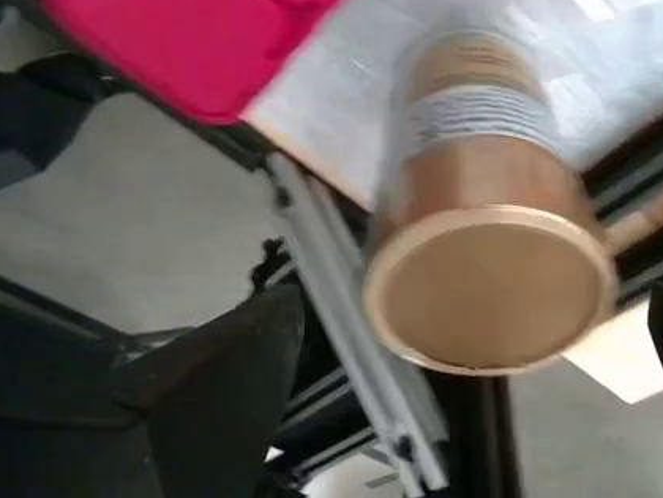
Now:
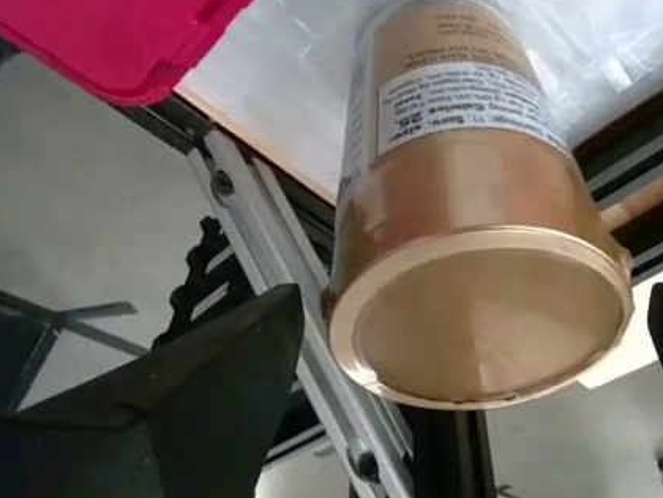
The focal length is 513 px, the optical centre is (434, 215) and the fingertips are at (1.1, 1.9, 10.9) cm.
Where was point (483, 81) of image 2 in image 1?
[491, 99]
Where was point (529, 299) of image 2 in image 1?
[527, 270]
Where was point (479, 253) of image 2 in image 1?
[481, 227]
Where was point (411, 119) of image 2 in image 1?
[430, 130]
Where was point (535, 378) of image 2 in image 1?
[539, 348]
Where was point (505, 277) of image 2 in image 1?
[503, 249]
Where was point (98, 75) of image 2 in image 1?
[196, 101]
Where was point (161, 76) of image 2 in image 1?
[244, 102]
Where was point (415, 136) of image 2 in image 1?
[433, 142]
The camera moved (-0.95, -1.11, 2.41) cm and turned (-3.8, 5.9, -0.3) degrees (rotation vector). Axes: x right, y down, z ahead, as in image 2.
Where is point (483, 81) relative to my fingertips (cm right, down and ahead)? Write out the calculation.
In image 1: (491, 99)
Lens distortion: small
Corrected for the turn = (491, 99) rotated by (3.8, -5.9, 0.3) degrees = (439, 64)
Shift in x = 439 − 483 = -44 px
Pixels from centre = 439 − 434 = 5 px
Depth = (focal length × move right − pixels from centre × move ahead) / shift = (513 × (-0.95) − 5 × 2.41) / (-44) = (-487.35 − 12.05) / (-44) = -499.4 / (-44) = 11.3 cm
Right of the camera = (x − centre x) × depth / focal length = (483 − 434) × 11.3 / 513 = 1.1 cm
Down from the camera = (y − centre y) × depth / focal length = (81 − 215) × 11.3 / 513 = -3.0 cm
From the fingertips = (right, down, depth) − fingertips = (1.1, -3.0, 11.3) − (1.1, 1.9, 10.9) = (0.0, -4.9, 0.4) cm
Would the fingertips close on that exact spot? no
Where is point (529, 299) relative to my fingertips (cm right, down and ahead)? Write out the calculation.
In image 1: (527, 270)
Lens distortion: small
Corrected for the turn = (527, 270) rotated by (3.8, -5.9, 0.3) degrees = (473, 236)
Shift in y = 236 − 299 = -63 px
Pixels from centre = 236 − 215 = 21 px
Depth = (focal length × move down − pixels from centre × move ahead) / shift = (513 × (-1.11) − 21 × 2.41) / (-63) = (-569.43 − 50.61) / (-63) = -620.04 / (-63) = 9.8 cm
Right of the camera = (x − centre x) × depth / focal length = (529 − 434) × 9.8 / 513 = 1.8 cm
Down from the camera = (y − centre y) × depth / focal length = (299 − 215) × 9.8 / 513 = 1.6 cm
From the fingertips = (right, down, depth) − fingertips = (1.8, 1.6, 9.8) − (1.1, 1.9, 10.9) = (0.7, -0.3, -1.1) cm
Would the fingertips close on that exact spot? yes
